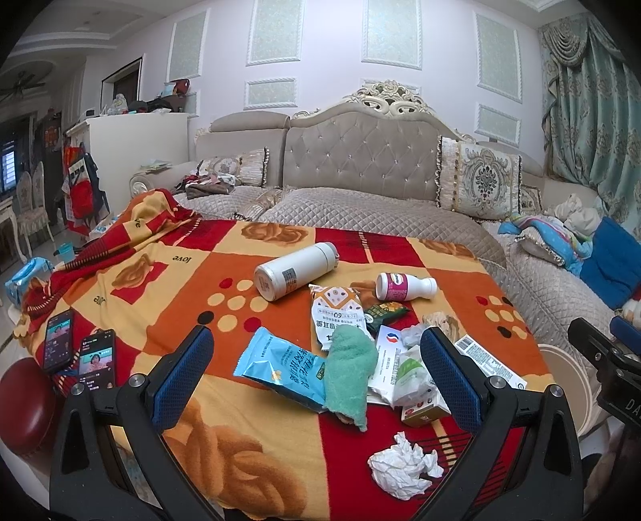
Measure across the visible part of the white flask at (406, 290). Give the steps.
Real size ≈ 4.5 cm
Edge pixels: (406, 300), (407, 274)
Size in pixels = √((407 − 406)² + (300 − 274)²) = 26 px
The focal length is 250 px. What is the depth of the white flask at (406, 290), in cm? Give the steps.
Depth = focal length × real size / size in pixels = 250 × 4.5 / 26 = 43.3 cm
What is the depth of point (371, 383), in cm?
25.6
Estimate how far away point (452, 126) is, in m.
1.544
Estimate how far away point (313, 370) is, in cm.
26.7
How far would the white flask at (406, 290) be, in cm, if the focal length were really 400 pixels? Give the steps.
Depth = focal length × real size / size in pixels = 400 × 4.5 / 26 = 69.2 cm
